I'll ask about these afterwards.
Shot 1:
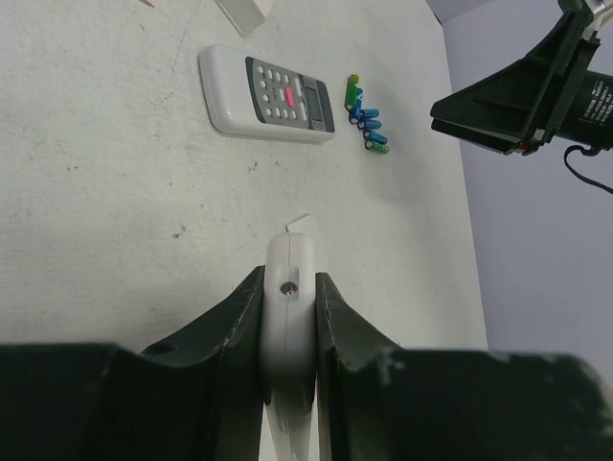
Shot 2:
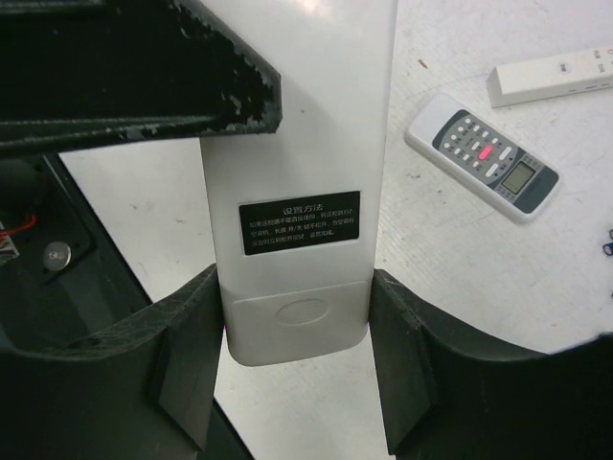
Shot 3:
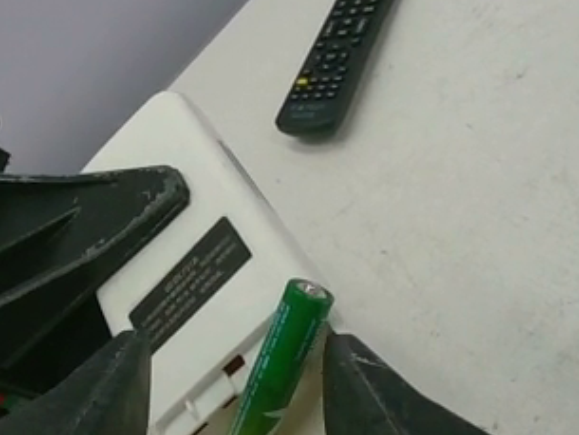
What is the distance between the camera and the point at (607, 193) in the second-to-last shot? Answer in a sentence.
Measured from the camera, the point at (607, 193) in the second-to-last shot is 317 millimetres away.
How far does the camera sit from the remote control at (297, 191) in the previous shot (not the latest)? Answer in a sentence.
The range from the camera to the remote control at (297, 191) in the previous shot (not the latest) is 107 millimetres.
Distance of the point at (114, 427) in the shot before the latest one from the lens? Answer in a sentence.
Looking through the camera, the point at (114, 427) in the shot before the latest one is about 62 millimetres away.
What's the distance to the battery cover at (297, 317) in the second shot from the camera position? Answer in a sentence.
The distance from the camera to the battery cover at (297, 317) in the second shot comes out to 129 millimetres.
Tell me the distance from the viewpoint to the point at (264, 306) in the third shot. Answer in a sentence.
Along the camera's viewing axis, the point at (264, 306) in the third shot is 177 millimetres out.
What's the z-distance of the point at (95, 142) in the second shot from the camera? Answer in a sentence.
The scene depth at the point at (95, 142) in the second shot is 73 millimetres.
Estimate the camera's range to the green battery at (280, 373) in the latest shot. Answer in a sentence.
The range from the camera to the green battery at (280, 373) in the latest shot is 158 millimetres.
